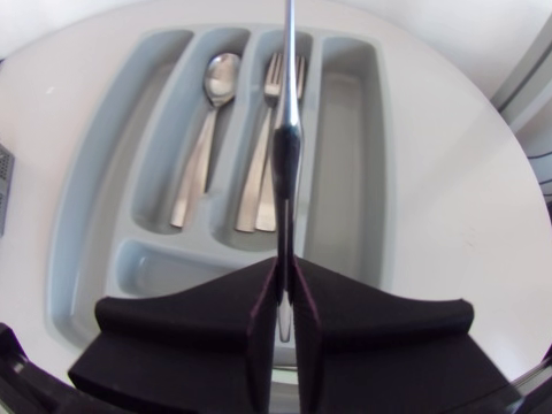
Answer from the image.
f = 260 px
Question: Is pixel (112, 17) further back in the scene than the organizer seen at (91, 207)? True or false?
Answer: true

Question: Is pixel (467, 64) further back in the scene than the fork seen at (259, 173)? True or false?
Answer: true

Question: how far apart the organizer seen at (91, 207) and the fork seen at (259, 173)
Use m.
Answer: Close to 0.18 metres.

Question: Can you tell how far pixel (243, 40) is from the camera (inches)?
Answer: It's about 10 inches away.

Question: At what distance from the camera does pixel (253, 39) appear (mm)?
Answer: 225 millimetres, roughly.

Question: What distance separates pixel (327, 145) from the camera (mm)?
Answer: It's about 242 millimetres away.

